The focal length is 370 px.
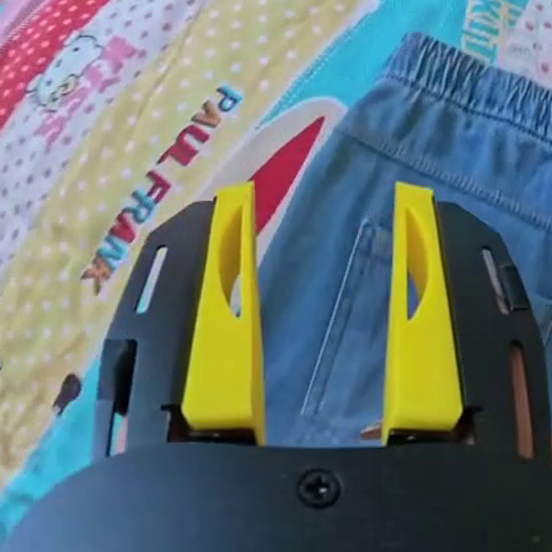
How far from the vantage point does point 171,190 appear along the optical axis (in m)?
0.224

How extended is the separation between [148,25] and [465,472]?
0.320m

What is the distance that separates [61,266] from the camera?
240 mm

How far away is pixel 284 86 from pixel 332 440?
0.211 meters

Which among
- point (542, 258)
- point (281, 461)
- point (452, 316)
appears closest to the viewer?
point (281, 461)

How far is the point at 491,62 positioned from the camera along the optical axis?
0.198 m

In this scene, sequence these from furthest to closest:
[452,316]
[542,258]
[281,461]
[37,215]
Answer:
[37,215] → [542,258] → [452,316] → [281,461]

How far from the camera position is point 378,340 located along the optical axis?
190 mm

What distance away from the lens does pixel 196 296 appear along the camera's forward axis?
0.084m

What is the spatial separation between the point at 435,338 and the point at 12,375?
0.984 ft

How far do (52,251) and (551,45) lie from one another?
1.312ft

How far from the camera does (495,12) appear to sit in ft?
0.644

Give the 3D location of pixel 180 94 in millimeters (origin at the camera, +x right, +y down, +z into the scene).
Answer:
(-67, -119, 226)

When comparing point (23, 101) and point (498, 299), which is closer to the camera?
point (498, 299)

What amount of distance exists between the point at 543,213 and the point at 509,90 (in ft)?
0.268

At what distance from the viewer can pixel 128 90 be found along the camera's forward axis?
0.235m

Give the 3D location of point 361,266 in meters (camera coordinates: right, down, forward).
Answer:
(0.044, -0.005, 0.191)

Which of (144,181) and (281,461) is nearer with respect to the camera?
(281,461)

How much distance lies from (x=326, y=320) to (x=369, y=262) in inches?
1.48

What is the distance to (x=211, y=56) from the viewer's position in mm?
225

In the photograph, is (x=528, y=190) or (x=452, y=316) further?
(x=528, y=190)

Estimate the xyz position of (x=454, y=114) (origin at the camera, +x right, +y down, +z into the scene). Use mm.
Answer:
(107, -94, 189)

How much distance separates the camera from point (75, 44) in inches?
9.96
